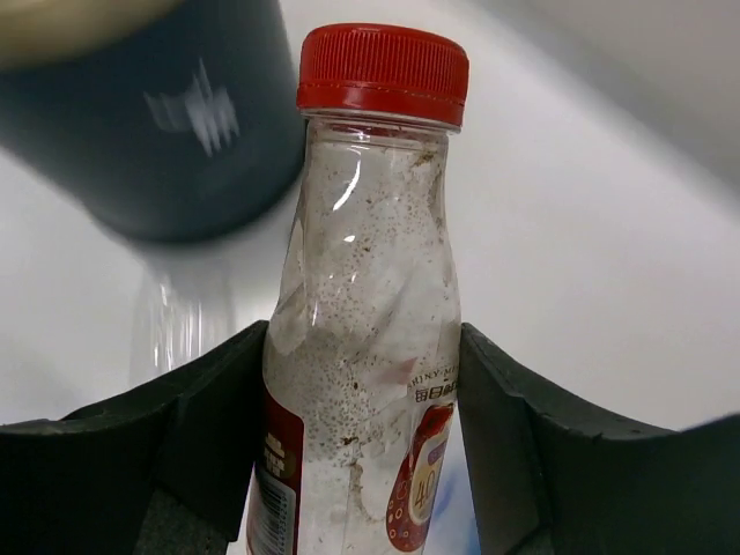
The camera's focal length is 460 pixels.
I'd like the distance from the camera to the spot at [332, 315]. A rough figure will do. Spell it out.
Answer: One hundred five millimetres
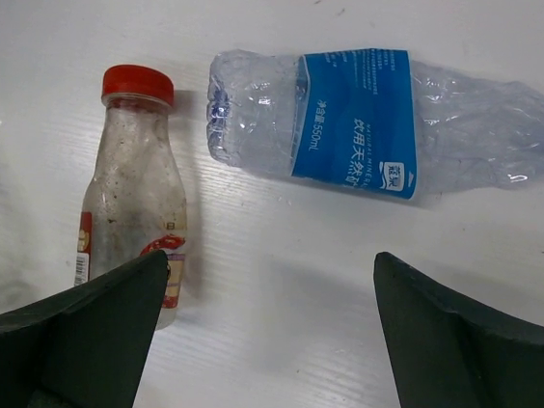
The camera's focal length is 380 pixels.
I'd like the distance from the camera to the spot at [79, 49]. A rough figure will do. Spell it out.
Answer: Two hundred fifty-eight millimetres
